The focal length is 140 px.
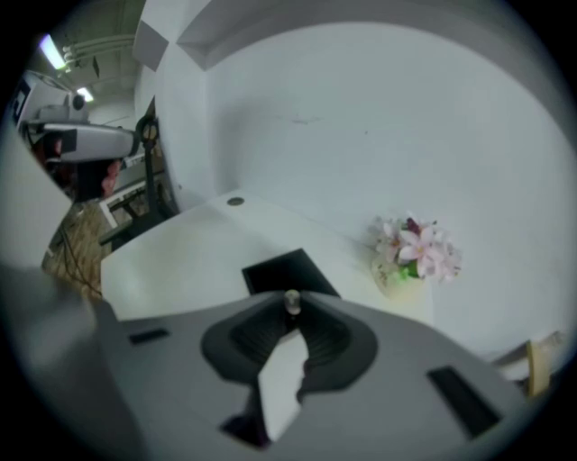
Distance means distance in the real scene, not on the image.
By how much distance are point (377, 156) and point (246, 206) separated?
1.422ft

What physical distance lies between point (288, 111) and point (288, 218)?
0.328m

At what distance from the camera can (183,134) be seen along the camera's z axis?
471 millimetres

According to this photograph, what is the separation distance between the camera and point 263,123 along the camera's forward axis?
37.2cm

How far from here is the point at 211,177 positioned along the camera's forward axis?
71.7cm

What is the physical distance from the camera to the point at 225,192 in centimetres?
69.7

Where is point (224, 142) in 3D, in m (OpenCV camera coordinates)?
(-0.301, -0.389, 0.518)

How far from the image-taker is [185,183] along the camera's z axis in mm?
600

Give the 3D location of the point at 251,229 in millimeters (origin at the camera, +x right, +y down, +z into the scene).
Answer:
(-115, 2, 395)

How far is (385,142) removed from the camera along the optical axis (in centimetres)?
23.1

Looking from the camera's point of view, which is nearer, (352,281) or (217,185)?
(352,281)

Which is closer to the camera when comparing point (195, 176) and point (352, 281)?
point (352, 281)

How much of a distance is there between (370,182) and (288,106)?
30.1 centimetres

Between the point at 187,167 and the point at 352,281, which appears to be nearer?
the point at 352,281

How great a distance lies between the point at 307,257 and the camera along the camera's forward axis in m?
0.182

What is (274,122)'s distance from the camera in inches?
13.83

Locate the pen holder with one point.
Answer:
(286,270)

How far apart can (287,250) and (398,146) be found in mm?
358
